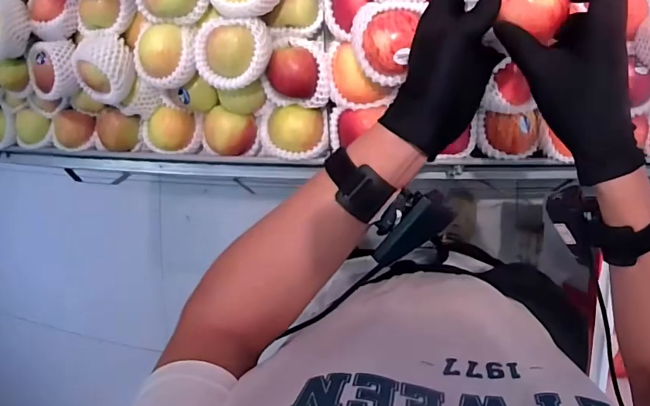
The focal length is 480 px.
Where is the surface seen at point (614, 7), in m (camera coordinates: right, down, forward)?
(0.206, -0.141, 0.279)

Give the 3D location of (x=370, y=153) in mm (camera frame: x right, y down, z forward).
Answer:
(34, -36, 351)

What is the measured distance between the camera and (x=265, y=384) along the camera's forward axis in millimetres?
308

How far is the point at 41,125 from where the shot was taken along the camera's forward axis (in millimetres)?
667

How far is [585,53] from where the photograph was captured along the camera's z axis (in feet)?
0.935

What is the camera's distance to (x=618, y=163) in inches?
11.82

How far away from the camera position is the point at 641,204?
301 mm

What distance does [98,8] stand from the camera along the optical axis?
52.2 cm

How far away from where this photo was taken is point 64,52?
54.6cm

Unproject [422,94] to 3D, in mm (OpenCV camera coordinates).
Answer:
(68, -78, 330)

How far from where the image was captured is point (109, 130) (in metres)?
0.624

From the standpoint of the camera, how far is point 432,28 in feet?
1.091
